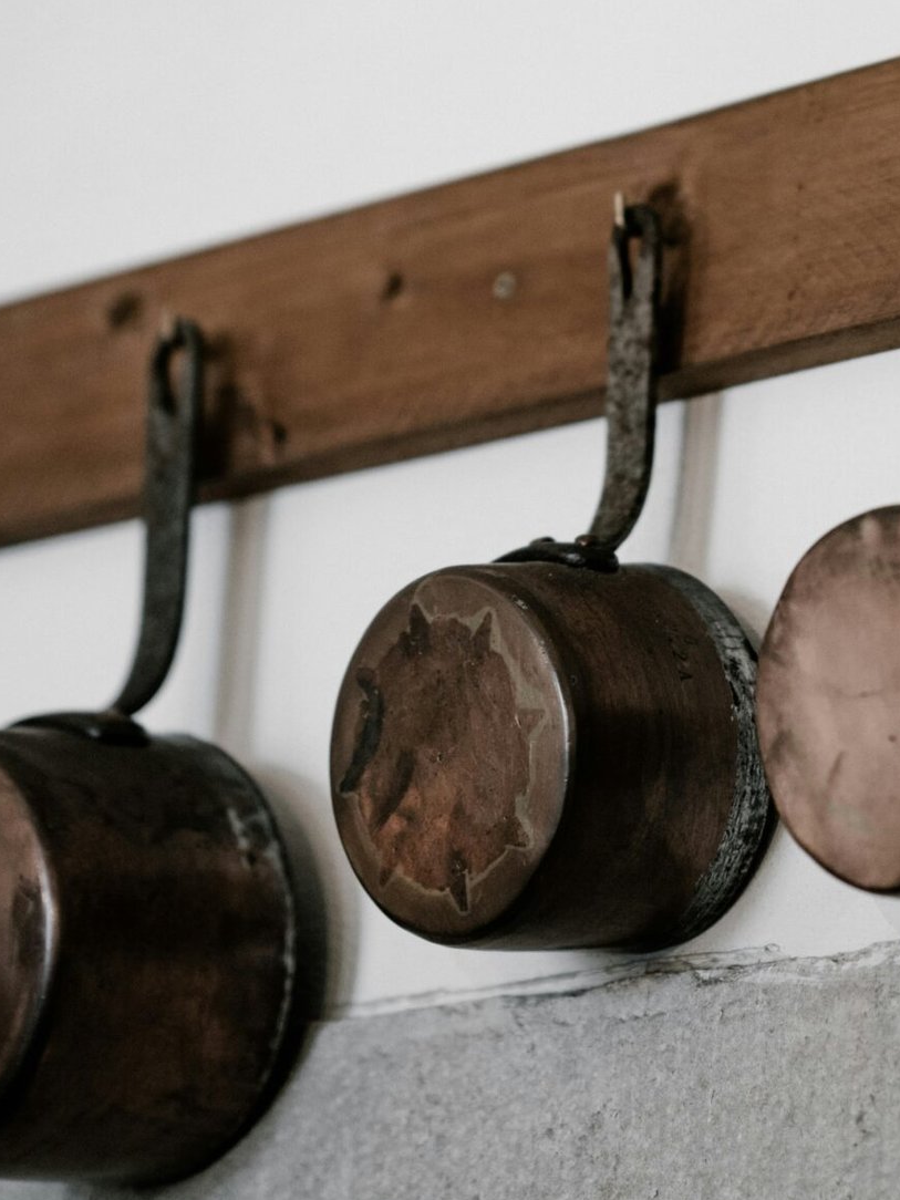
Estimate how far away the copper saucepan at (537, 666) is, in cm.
236.1
